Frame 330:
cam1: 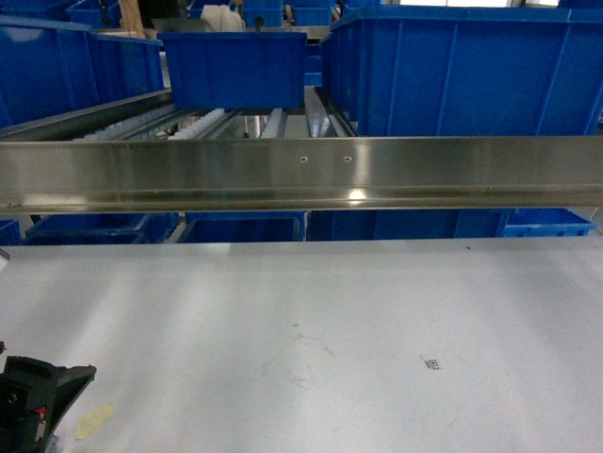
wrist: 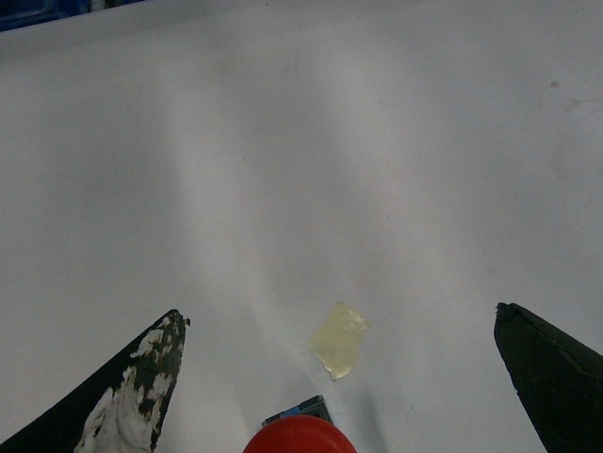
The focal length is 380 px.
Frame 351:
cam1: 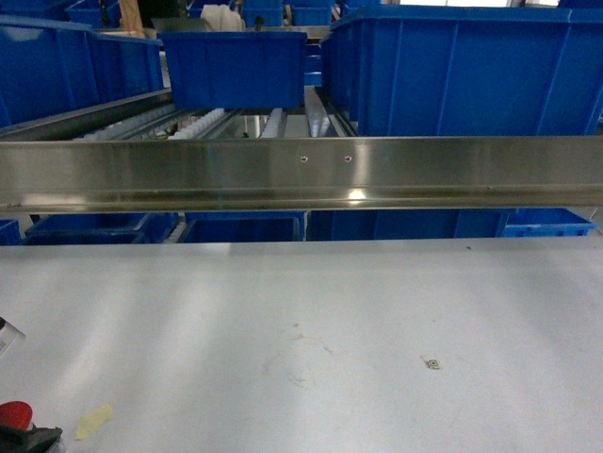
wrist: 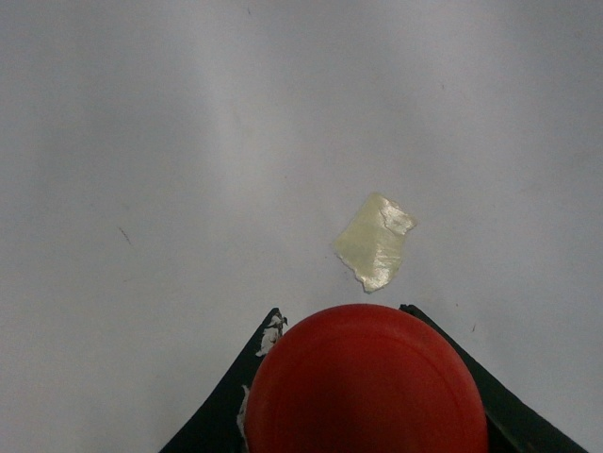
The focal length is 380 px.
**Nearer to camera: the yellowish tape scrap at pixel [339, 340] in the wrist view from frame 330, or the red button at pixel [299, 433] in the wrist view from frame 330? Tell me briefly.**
Pretty sure it's the red button.

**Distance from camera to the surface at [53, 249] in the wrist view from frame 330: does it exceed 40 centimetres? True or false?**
False.

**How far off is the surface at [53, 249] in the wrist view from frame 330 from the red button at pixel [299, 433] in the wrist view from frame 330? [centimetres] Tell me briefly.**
Looks like 18.2 centimetres.

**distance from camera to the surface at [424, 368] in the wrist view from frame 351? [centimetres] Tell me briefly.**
Roughly 6.3 centimetres.

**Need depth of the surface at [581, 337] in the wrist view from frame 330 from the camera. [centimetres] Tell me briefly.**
Approximately 19.3 centimetres.

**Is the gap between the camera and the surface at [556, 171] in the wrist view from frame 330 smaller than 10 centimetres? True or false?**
False.

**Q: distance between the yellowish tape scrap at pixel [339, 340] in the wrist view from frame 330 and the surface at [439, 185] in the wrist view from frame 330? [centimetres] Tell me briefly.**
Around 10.8 centimetres.

